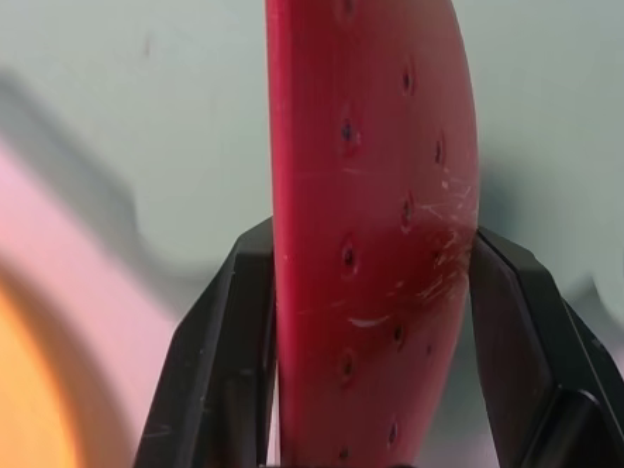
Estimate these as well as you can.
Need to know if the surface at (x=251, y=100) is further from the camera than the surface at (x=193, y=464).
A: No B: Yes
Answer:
B: Yes
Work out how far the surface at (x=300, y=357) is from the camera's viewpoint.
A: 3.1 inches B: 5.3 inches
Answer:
A: 3.1 inches
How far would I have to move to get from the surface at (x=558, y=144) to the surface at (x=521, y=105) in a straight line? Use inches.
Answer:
0.6 inches.
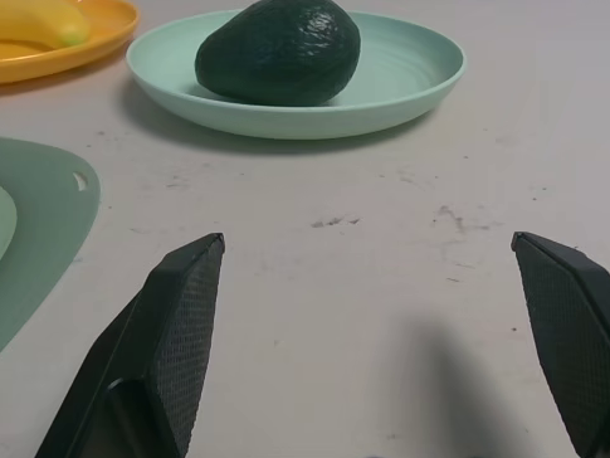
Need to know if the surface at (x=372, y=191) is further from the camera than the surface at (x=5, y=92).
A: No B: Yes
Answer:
A: No
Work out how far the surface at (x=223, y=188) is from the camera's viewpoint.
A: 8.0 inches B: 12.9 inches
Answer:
A: 8.0 inches
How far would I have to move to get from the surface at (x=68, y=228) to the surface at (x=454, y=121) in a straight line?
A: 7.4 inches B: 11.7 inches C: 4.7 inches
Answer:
A: 7.4 inches
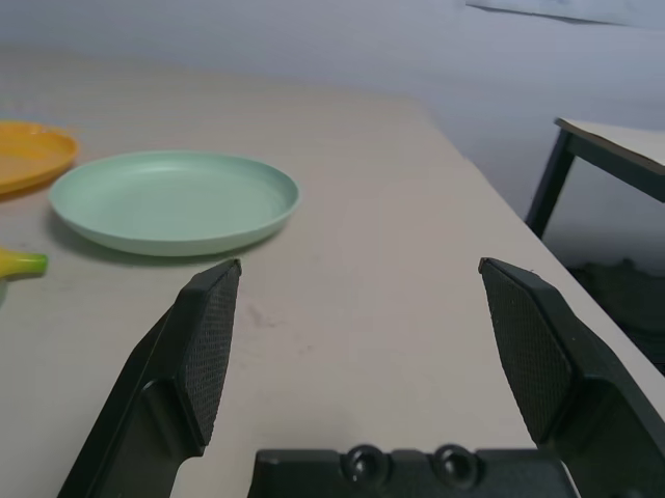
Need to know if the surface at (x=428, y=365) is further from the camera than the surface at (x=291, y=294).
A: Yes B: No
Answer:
B: No
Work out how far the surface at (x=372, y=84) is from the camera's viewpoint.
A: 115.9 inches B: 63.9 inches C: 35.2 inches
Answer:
C: 35.2 inches
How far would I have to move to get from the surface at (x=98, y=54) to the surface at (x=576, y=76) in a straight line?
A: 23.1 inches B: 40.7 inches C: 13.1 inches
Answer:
B: 40.7 inches
